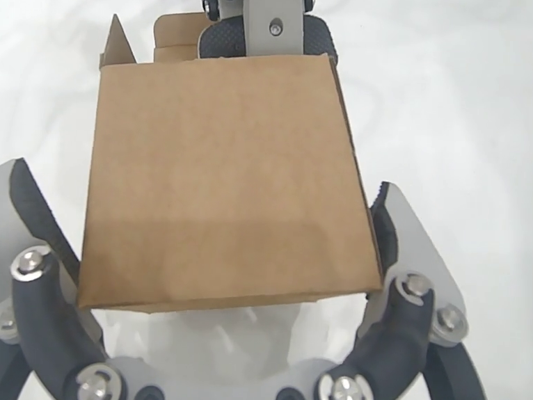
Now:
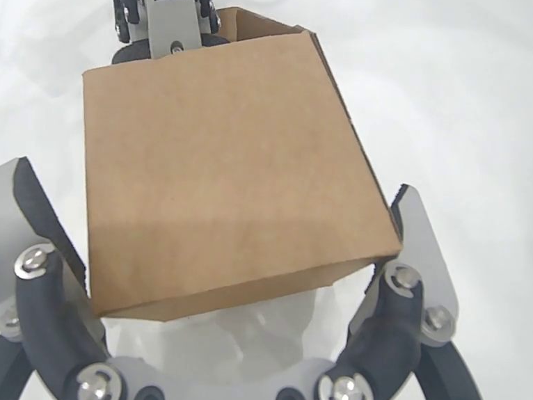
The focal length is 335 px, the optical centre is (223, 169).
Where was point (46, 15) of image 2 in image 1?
[44, 27]
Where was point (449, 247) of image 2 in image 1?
hidden
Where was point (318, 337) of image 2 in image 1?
hidden
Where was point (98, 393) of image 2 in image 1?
on the gripper
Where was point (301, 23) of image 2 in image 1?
hidden
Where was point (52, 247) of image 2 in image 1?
on the gripper
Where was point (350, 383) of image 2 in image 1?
on the gripper
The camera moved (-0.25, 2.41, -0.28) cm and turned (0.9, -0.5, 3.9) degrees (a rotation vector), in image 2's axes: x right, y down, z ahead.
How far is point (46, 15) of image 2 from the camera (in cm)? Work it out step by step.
Match in image 1: (44, 27)
Lens distortion: small
Corrected for the turn = (44, 27) rotated by (-0.9, 0.5, -3.9) degrees = (40, 46)
Shift in y = 46 − 15 = 31 px
Pixels from centre = 46 − 169 = -123 px
Depth = (focal length × move down − pixels from centre × move ahead) / shift = (335 × 2.41 − (-123) × (-0.28)) / 31 = (807.35 − 34.44) / 31 = 772.91 / 31 = 24.9 cm
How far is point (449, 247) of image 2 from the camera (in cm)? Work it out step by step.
Match in image 1: hidden, so can't triangulate
Estimated depth ≈ 16.1 cm
